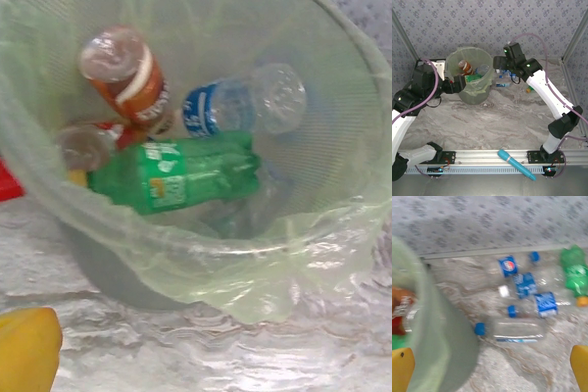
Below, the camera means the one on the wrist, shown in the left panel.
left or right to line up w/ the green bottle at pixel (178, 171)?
left
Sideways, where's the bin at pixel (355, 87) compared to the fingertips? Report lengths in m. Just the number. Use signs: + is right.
+0.077
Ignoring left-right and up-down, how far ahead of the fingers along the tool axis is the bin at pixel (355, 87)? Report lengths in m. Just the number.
0.250
